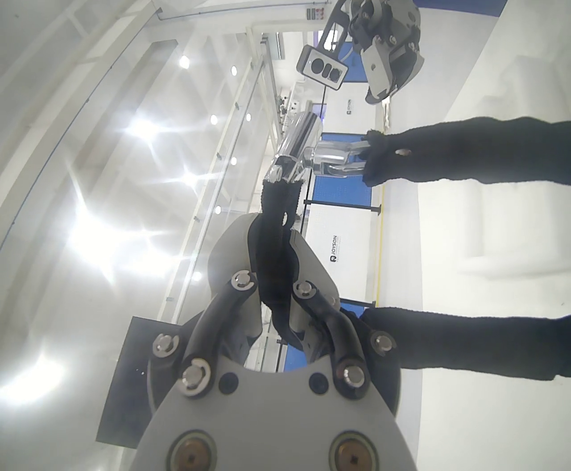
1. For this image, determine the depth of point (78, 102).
Its depth is about 3435mm.
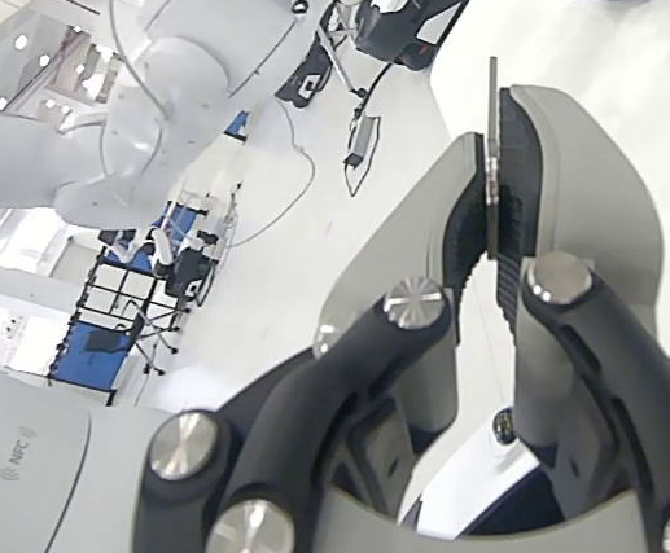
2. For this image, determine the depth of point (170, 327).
Its depth is about 5054mm.
